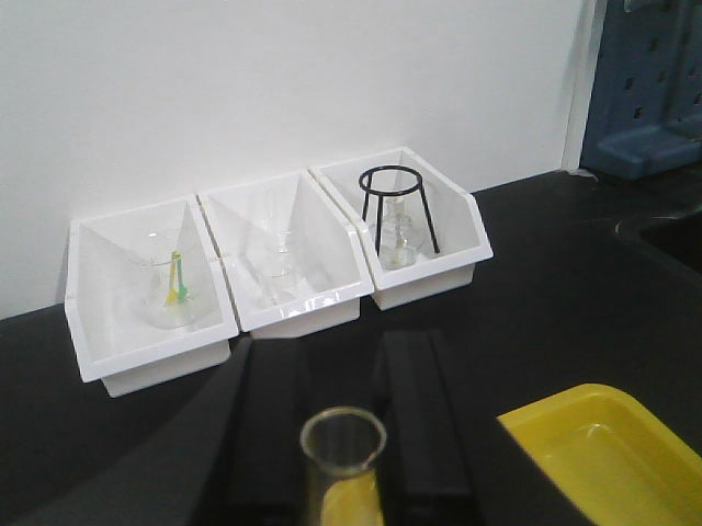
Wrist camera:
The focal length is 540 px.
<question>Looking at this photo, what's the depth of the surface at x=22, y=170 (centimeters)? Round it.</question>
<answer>Approx. 63 centimeters.</answer>
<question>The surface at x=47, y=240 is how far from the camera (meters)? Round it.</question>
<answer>Approx. 0.68 meters.</answer>
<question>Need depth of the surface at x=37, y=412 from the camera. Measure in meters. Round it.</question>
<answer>Approx. 0.57 meters.</answer>
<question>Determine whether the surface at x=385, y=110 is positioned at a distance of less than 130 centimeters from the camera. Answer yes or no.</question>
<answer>Yes.</answer>
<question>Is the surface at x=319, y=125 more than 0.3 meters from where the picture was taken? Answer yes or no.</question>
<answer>Yes.</answer>
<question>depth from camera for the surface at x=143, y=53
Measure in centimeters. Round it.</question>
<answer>Approx. 62 centimeters.</answer>
